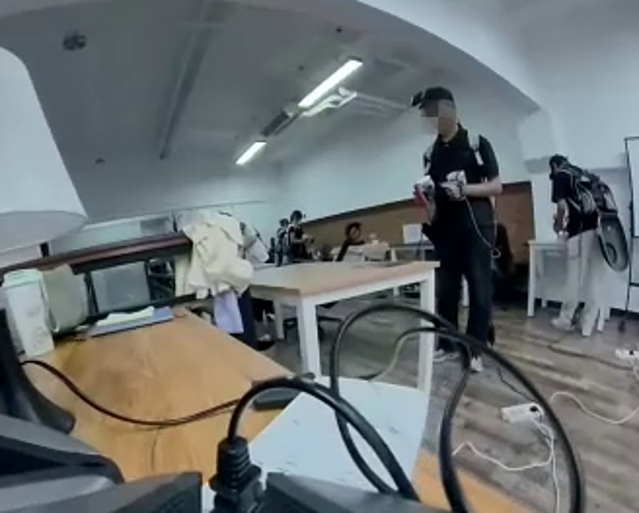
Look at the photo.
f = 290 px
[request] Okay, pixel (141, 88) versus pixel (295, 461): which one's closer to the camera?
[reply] Pixel (295, 461).
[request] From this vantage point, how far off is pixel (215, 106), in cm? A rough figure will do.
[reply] Approx. 435 cm.
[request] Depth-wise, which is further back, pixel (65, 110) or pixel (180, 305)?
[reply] Pixel (65, 110).
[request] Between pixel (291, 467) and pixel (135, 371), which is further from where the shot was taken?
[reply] Pixel (135, 371).
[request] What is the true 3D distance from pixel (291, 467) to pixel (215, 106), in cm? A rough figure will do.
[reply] Approx. 513 cm.
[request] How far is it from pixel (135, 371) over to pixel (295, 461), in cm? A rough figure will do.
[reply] Approx. 31 cm.
